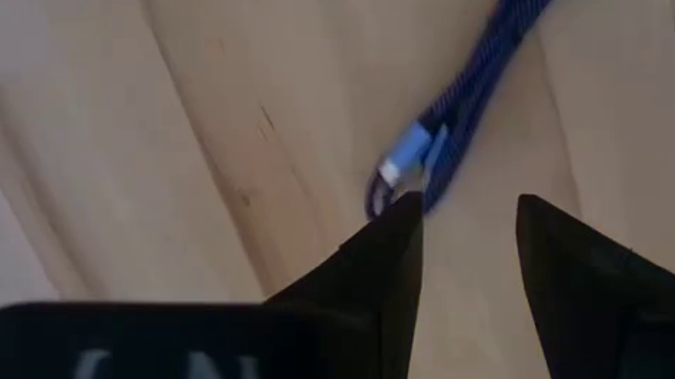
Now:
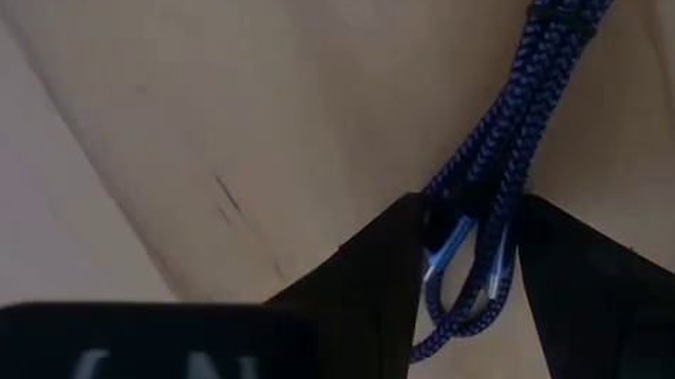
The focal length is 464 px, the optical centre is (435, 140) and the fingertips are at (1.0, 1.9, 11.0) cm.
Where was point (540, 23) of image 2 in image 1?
[492, 30]
